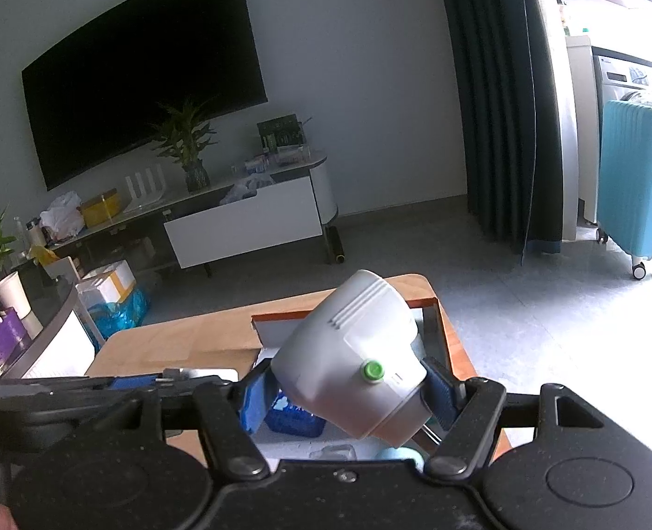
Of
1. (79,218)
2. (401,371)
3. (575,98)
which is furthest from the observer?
(79,218)

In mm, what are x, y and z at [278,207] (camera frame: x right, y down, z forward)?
(-165, -199, 1185)

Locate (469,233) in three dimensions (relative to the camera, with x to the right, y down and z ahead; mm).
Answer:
(591, -136, 1351)

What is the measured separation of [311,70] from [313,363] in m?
1.515

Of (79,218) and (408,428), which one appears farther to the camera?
(79,218)

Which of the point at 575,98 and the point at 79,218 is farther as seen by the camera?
the point at 79,218

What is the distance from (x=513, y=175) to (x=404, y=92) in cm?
62.9

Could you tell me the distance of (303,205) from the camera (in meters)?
1.186

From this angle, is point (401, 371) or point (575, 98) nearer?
point (401, 371)

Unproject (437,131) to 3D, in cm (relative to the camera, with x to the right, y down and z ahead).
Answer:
(49.6, -61.1, 144.4)

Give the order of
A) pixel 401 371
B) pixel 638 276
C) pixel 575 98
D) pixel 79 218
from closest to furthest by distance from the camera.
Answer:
pixel 401 371
pixel 638 276
pixel 575 98
pixel 79 218

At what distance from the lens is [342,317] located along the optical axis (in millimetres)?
105

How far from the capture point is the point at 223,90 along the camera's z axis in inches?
51.93

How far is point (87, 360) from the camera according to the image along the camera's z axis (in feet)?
2.248

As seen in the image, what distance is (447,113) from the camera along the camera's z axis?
55.10 inches

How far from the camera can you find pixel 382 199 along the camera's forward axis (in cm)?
161.5

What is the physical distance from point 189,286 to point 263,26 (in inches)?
47.60

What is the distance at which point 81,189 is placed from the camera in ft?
4.801

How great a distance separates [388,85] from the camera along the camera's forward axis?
4.462 ft

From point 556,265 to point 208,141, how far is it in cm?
149.7

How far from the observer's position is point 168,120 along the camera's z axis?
1.217 metres

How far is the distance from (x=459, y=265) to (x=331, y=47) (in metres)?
1.052

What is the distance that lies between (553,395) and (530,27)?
1199 mm
